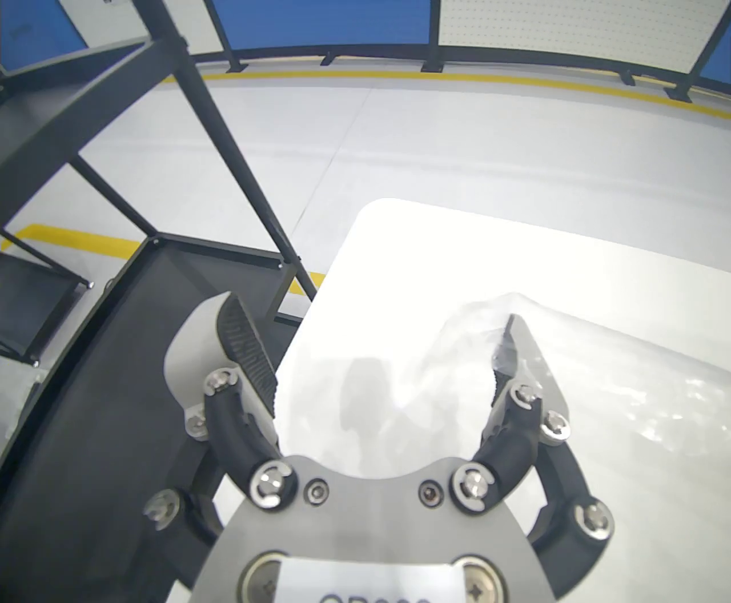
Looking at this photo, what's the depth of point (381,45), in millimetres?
1640 millimetres
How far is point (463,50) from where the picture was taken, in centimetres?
156.8 centimetres
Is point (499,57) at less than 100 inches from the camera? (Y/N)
Y
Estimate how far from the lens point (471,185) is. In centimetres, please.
115.1 centimetres
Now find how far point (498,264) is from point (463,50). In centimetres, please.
204.5 centimetres
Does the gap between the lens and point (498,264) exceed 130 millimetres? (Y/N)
Y
